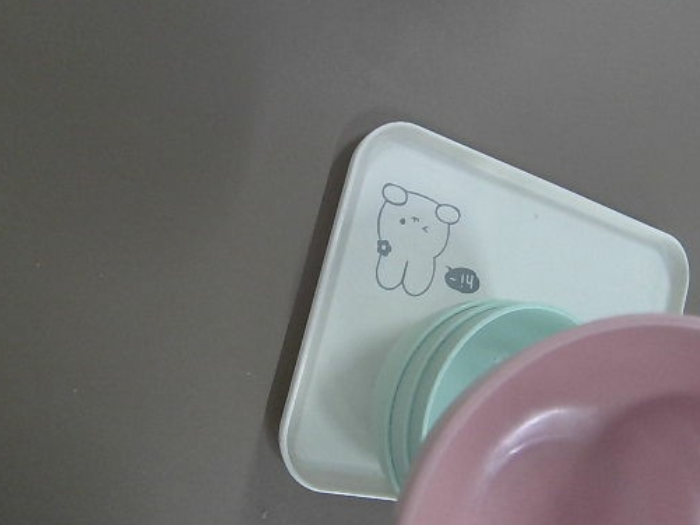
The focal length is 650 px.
### Find the depth of the surface at (475, 9).
A: 200 millimetres
B: 422 millimetres
B

### What's the z-distance of the surface at (310, 218) from the camera?
A: 376 millimetres
B: 646 millimetres
C: 1110 millimetres
A

### Check whether the distance from the camera to the surface at (159, 183) is below 200 millimetres.
A: No
B: Yes
A

### Say whether the surface at (62, 64) sits closer to the lens than the surface at (671, 299) does.
A: Yes
B: No
A

### What depth would a depth sensor at the camera report for the surface at (141, 159)?
A: 331 millimetres
B: 670 millimetres
C: 1357 millimetres
D: 164 millimetres
A

### Could you work out the distance between the surface at (475, 9) and the surface at (62, 64)?
A: 257 millimetres
B: 373 millimetres
C: 122 millimetres
D: 177 millimetres
A

